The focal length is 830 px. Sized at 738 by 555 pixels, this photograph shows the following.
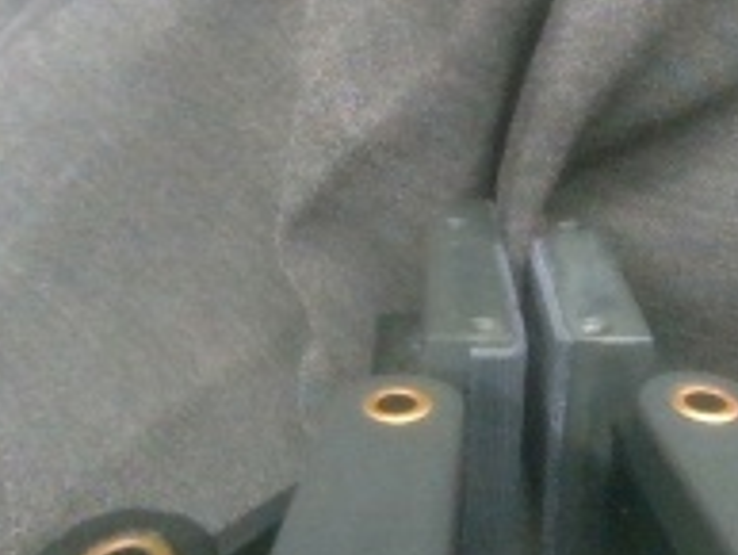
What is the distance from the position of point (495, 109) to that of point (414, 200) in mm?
19

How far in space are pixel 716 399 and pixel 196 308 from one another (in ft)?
0.341

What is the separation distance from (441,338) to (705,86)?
6.1 cm

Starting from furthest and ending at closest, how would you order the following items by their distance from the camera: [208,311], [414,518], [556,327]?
1. [208,311]
2. [556,327]
3. [414,518]

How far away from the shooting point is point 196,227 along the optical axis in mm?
161

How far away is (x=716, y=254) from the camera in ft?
0.340

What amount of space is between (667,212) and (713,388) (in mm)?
45

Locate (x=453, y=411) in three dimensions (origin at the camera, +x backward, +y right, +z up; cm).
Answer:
(-7.1, 0.7, -1.1)

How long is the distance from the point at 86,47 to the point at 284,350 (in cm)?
7.4

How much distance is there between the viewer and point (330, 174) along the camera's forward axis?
12.3cm

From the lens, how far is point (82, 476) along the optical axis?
0.458ft

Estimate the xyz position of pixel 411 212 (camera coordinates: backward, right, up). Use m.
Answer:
(-0.127, 0.007, 0.010)

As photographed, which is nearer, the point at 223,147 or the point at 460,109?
the point at 460,109

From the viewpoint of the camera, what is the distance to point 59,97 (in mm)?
166

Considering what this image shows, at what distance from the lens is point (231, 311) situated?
0.153m

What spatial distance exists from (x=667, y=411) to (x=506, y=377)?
0.015 meters

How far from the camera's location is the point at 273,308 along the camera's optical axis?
150 millimetres

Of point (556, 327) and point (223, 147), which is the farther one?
point (223, 147)

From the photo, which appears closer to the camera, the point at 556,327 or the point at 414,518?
the point at 414,518

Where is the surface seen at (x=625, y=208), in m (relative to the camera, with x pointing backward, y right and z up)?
(-0.116, 0.037, 0.010)

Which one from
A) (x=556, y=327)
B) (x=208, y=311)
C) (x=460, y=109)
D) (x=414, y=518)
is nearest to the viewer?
(x=414, y=518)

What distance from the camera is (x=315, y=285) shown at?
126 millimetres

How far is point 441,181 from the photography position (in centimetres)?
12.7
